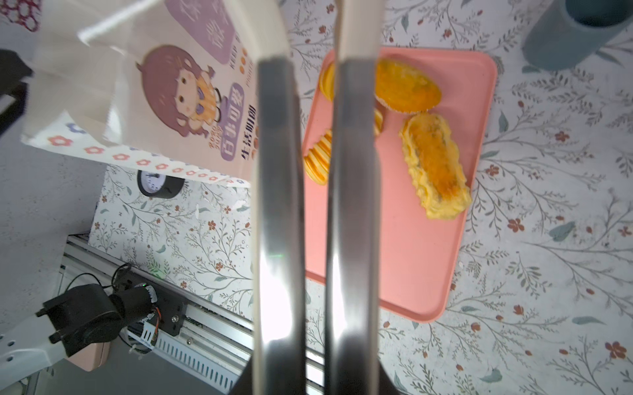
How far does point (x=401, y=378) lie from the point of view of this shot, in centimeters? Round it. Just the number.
32
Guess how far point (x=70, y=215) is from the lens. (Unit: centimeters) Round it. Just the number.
57
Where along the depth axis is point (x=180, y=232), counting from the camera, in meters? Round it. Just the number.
0.47
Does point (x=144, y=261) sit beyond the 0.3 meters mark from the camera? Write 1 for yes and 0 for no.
1
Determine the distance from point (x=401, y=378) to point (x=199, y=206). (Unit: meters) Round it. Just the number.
0.45
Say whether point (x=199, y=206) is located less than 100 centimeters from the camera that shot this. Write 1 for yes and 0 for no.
1
